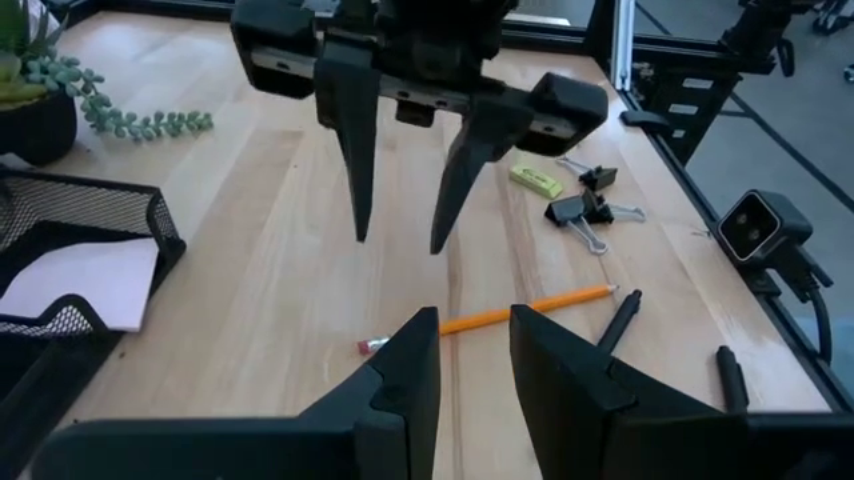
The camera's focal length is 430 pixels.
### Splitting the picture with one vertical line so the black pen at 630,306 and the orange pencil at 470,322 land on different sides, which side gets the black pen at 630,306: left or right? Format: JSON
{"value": "right"}

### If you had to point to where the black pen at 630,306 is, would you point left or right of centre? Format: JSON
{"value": "right"}

